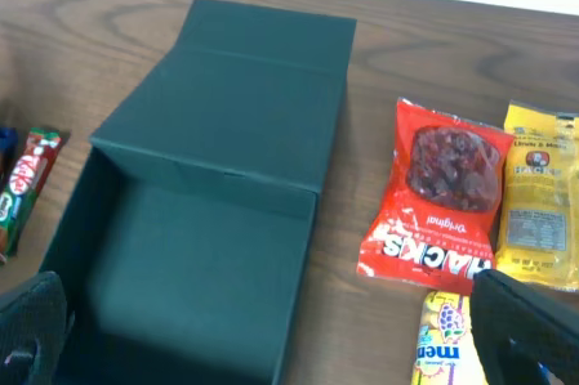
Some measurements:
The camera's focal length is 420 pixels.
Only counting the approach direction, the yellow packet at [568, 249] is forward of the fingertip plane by 201 mm.
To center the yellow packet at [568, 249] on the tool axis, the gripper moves 245 mm to the right and 139 mm down.
